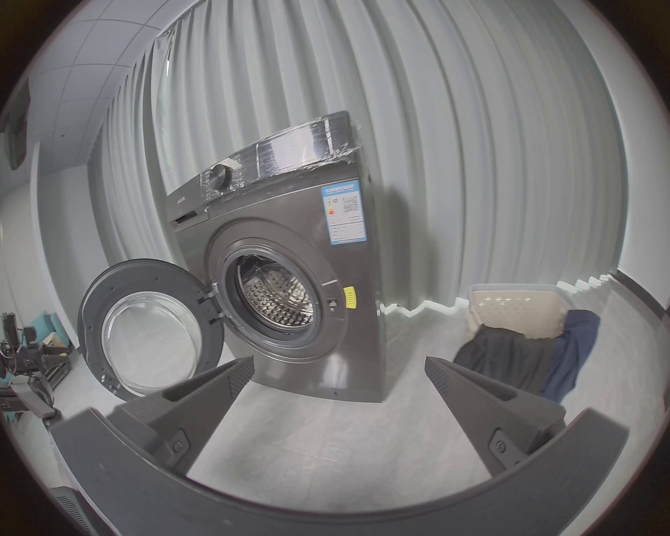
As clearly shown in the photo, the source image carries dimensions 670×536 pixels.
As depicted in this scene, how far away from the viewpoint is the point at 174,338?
1.297ft

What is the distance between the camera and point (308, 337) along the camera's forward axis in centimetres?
47.9

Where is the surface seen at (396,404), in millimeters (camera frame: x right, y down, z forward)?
(224, 497, 544)

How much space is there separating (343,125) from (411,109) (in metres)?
0.714

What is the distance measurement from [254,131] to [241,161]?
76.4 centimetres

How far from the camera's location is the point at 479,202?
2.337 ft

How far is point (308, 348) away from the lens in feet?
1.641

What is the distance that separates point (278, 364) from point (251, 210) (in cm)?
50.5

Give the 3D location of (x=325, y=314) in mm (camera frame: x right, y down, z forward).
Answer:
(-23, 115, 437)

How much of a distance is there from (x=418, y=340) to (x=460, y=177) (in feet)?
2.612

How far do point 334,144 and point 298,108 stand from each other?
2.385 feet

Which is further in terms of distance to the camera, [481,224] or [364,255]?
[481,224]

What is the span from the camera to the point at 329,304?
1.368 ft

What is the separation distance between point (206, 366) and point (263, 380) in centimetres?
28.1

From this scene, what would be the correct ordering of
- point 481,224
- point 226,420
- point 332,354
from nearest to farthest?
point 332,354, point 226,420, point 481,224

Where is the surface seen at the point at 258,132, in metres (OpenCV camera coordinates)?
(-0.423, -0.751, 0.813)

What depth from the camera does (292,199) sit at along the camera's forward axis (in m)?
0.333

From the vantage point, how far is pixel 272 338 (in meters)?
0.538

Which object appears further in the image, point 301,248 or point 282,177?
point 301,248

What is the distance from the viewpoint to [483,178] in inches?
25.57

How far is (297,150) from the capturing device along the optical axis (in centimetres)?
29.0

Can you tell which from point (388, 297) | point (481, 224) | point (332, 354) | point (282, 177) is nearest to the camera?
point (282, 177)

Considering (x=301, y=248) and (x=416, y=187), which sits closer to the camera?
(x=301, y=248)
